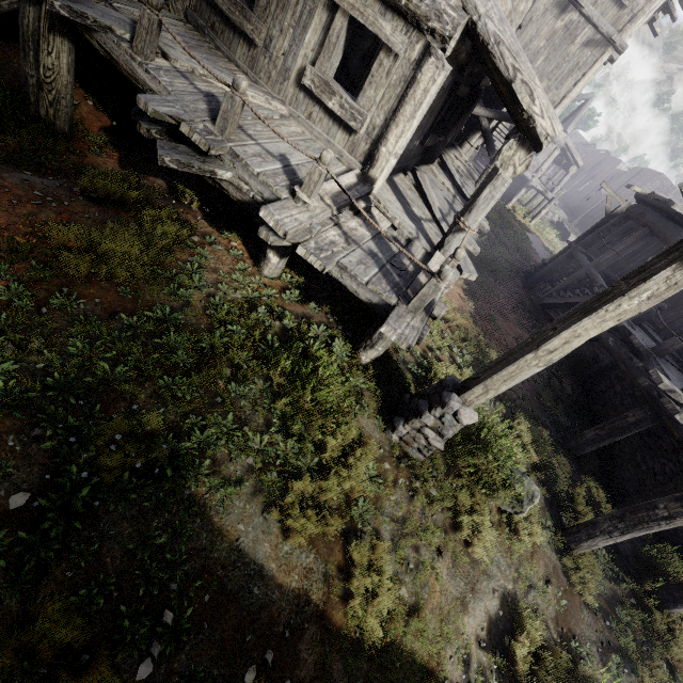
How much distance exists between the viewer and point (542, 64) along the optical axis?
1312 centimetres

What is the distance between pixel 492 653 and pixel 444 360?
15.5ft

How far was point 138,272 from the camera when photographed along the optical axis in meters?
4.32

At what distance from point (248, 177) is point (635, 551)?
35.3ft

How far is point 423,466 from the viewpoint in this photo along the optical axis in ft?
17.3

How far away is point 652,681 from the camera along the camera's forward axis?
5.49 meters

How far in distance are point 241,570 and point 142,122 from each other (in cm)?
574

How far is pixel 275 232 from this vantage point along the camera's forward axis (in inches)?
183

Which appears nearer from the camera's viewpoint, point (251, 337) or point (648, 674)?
point (251, 337)

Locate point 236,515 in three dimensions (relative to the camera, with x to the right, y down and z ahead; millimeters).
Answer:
(-1059, 1757, 3439)

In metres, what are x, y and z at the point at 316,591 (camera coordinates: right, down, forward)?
(-0.26, 2.60, 3.54)

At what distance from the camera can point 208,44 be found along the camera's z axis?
638cm

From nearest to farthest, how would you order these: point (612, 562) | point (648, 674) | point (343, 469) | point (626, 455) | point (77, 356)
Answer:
1. point (77, 356)
2. point (343, 469)
3. point (648, 674)
4. point (612, 562)
5. point (626, 455)

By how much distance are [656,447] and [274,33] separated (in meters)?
12.7

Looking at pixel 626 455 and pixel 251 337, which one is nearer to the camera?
pixel 251 337

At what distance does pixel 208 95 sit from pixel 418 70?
10.9 ft

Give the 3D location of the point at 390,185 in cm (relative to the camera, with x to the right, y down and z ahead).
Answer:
(108, -347, 759)

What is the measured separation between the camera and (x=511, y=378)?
14.0 ft

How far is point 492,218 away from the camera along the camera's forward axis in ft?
65.5

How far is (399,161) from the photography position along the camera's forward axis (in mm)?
7953

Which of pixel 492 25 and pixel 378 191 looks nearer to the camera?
pixel 492 25

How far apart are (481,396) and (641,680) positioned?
581cm

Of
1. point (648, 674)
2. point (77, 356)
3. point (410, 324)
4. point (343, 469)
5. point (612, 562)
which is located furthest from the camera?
point (612, 562)
